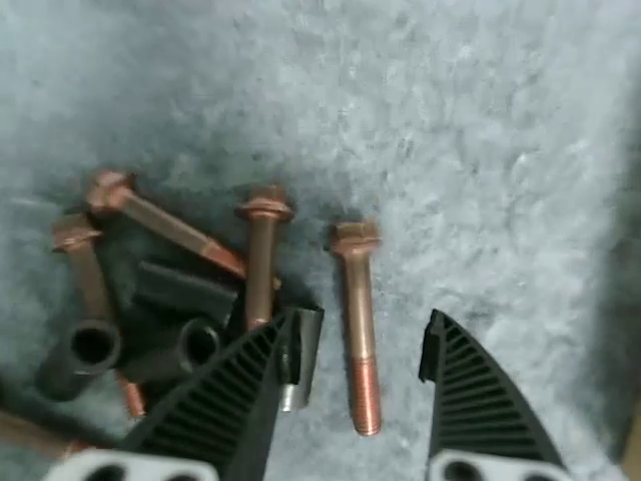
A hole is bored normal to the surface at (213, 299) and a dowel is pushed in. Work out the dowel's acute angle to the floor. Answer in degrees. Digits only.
88
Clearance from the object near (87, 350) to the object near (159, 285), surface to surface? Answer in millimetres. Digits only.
9
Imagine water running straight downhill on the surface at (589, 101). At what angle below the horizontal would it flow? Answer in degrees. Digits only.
0
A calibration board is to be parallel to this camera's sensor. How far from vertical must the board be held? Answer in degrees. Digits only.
86
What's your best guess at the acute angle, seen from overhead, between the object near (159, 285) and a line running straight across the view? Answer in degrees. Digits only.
18
